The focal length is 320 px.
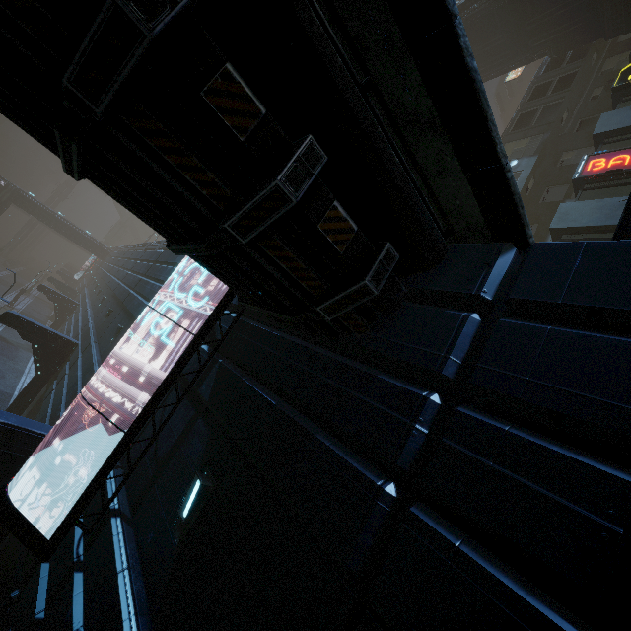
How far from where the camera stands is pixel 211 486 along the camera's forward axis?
457 cm

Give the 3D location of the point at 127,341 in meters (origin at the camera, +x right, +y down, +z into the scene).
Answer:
(-7.37, 1.02, 12.38)

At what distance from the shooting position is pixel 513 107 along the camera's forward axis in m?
42.0

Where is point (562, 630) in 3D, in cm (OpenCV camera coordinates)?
(138, 176, 177)

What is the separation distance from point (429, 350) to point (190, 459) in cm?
436

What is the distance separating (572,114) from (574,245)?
26.5 meters

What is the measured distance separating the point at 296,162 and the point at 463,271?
223 centimetres

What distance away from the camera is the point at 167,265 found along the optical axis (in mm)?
15750

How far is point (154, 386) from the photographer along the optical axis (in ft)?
26.5

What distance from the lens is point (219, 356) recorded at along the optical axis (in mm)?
6383

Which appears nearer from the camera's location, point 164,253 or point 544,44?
point 164,253

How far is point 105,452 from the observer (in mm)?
7277

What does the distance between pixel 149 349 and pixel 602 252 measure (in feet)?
29.1

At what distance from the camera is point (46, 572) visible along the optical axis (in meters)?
6.00

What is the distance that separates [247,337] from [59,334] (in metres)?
17.7

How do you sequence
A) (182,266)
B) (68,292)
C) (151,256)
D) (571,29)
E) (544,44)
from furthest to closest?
(68,292) → (544,44) → (571,29) → (151,256) → (182,266)

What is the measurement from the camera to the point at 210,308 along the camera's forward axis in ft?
26.4

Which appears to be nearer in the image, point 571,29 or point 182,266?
point 182,266

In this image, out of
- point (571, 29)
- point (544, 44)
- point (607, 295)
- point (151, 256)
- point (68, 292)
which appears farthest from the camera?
point (68, 292)

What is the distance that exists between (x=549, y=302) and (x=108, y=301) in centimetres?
2511

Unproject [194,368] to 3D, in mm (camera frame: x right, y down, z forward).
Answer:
(-2553, 1115, 6668)

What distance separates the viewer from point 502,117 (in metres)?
40.9

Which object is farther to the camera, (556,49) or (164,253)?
(556,49)
